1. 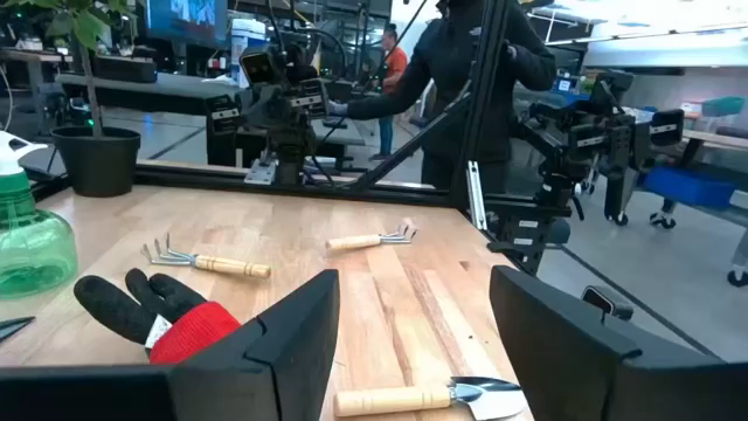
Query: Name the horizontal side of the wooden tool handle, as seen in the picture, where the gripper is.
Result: right
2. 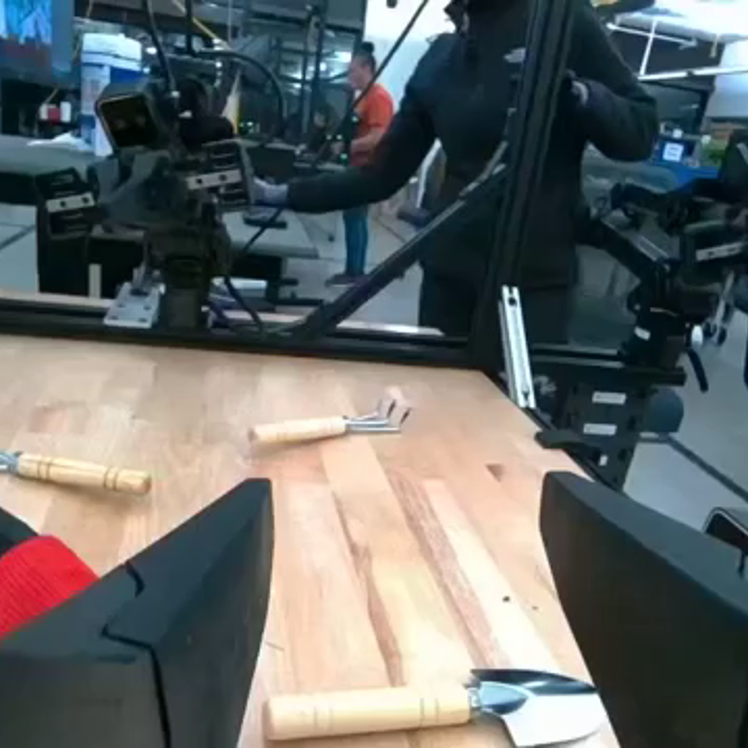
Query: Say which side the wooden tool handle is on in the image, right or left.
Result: left
